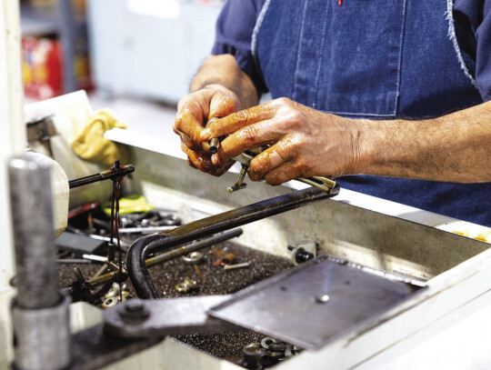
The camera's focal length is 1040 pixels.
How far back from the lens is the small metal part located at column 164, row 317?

Roughly 961 mm from the viewpoint.

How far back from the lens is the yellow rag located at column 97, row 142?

Roughly 1575 mm from the viewpoint.

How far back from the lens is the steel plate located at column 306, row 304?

Roughly 993 mm from the viewpoint.

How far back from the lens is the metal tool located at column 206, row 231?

Roughly 1223 mm from the viewpoint.

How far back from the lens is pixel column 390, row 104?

Roughly 1514 mm from the viewpoint.

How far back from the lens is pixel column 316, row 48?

Roughly 1581 mm from the viewpoint.

